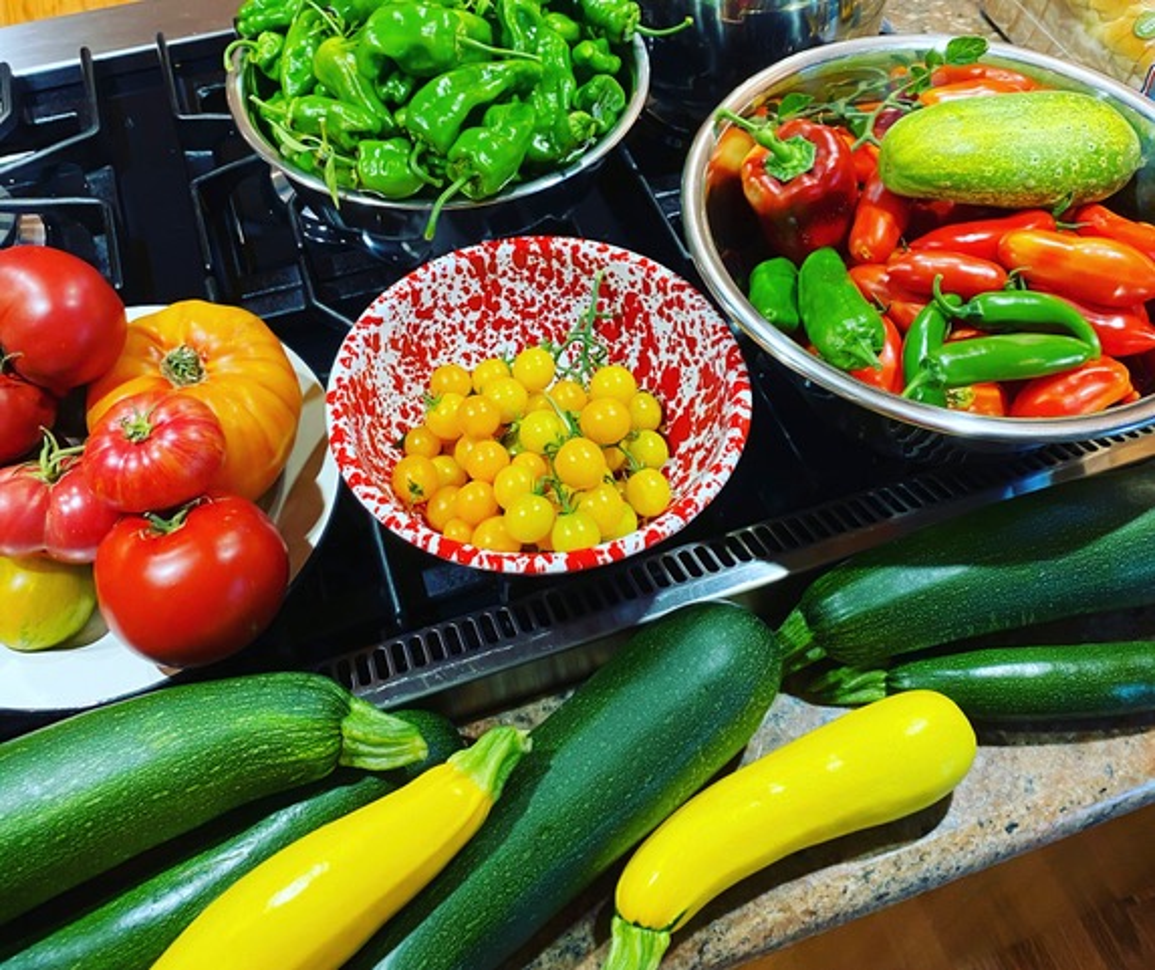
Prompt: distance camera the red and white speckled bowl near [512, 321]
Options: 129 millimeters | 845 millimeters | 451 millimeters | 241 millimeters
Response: 845 millimeters

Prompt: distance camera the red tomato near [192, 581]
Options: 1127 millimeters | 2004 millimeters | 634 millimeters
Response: 634 millimeters

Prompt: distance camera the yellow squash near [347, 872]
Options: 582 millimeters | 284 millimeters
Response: 582 millimeters

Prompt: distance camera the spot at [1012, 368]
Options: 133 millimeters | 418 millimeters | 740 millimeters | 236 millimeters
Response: 740 millimeters

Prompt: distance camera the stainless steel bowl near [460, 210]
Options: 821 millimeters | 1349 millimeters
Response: 821 millimeters

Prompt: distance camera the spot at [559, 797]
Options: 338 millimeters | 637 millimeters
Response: 637 millimeters

